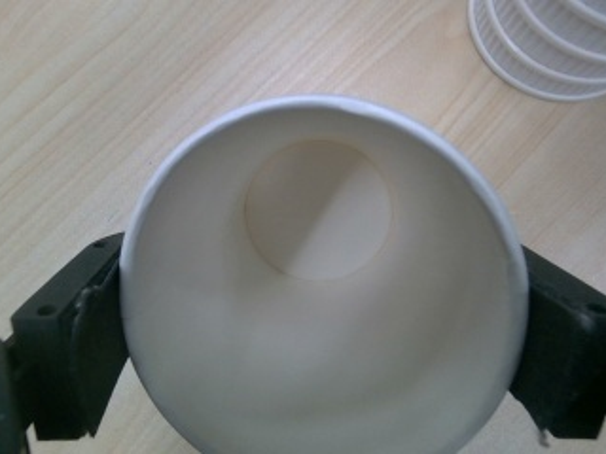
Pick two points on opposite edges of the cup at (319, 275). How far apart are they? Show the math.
True size ≈ 7.4 cm
Opposite edges: (122, 275), (525, 275)
Size in pixels = 525 − 122 = 403 px
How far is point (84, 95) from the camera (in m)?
0.186
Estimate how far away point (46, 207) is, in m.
0.182
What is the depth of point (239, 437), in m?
0.085
